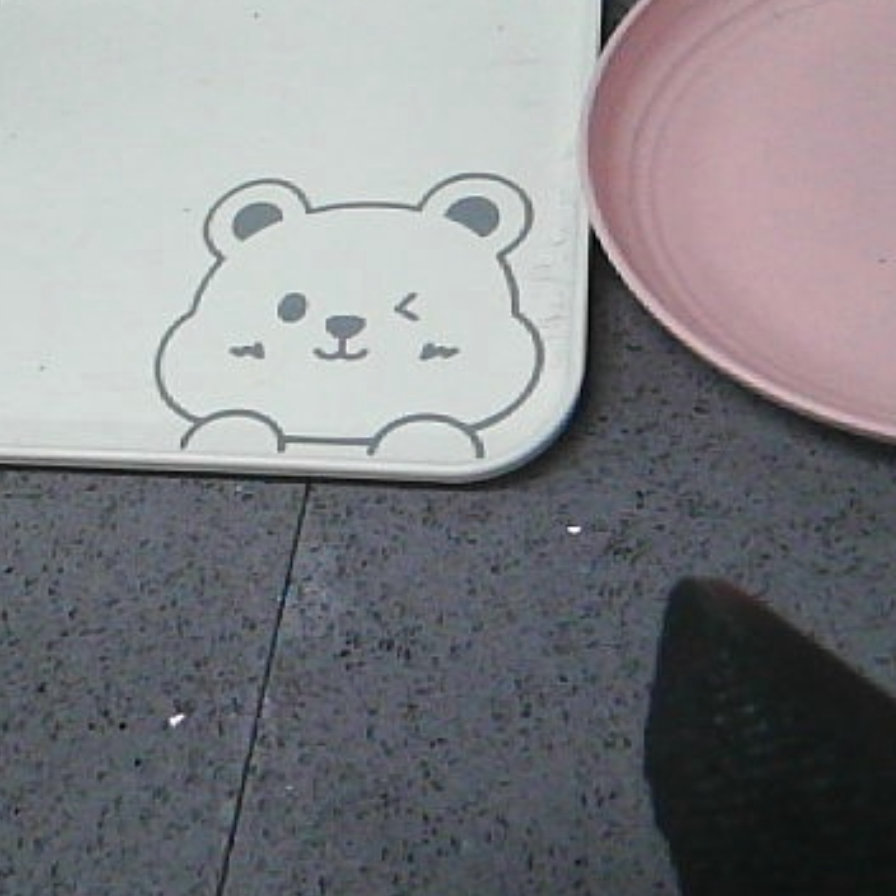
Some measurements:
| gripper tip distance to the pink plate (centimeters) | 32.0 |
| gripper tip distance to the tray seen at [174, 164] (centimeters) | 32.5 |
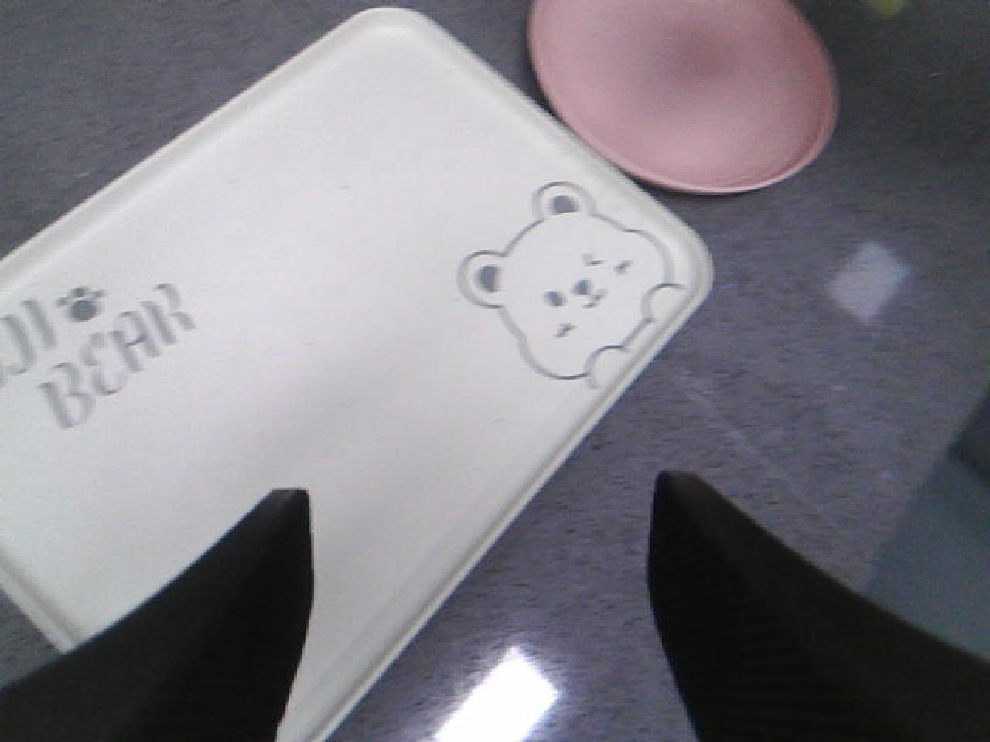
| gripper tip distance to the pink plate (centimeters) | 44.9 |
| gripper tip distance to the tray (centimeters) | 30.4 |
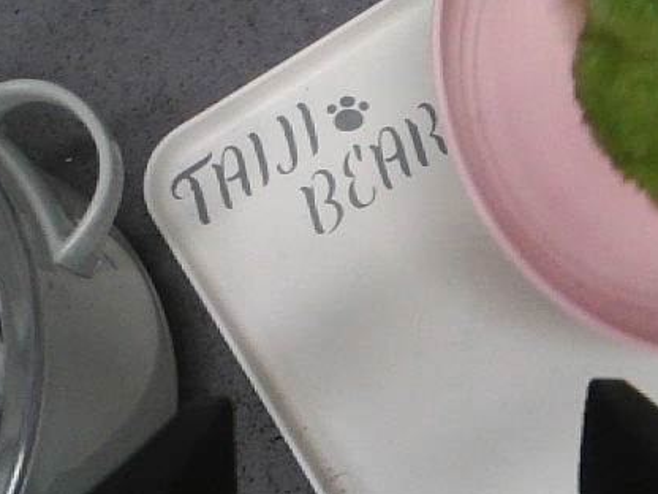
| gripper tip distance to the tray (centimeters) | 23.7 |
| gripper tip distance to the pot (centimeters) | 16.1 |
